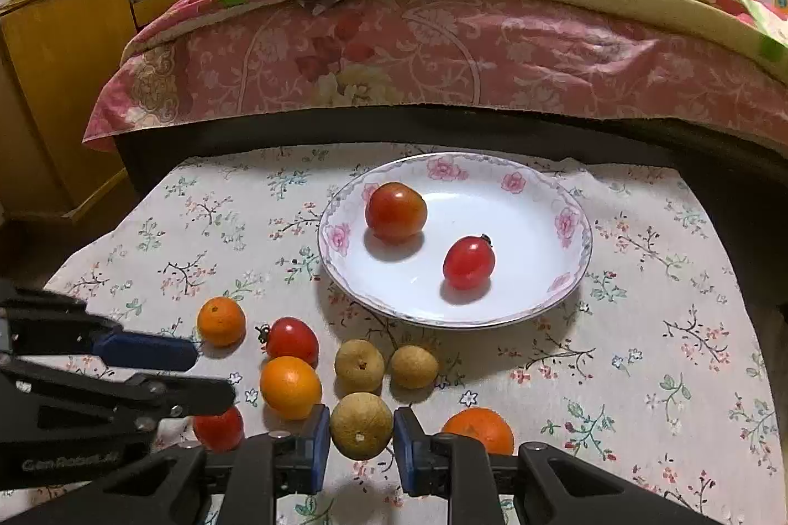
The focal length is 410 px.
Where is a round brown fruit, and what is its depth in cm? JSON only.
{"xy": [361, 434], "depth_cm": 13.1}
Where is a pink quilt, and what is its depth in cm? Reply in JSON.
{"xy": [411, 59], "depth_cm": 31.4}
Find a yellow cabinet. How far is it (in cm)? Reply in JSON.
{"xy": [52, 103], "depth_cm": 57.4}
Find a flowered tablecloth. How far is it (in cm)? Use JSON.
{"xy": [659, 379], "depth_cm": 19.1}
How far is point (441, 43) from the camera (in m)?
0.30
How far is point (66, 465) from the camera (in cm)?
8.9
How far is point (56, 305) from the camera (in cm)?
16.0
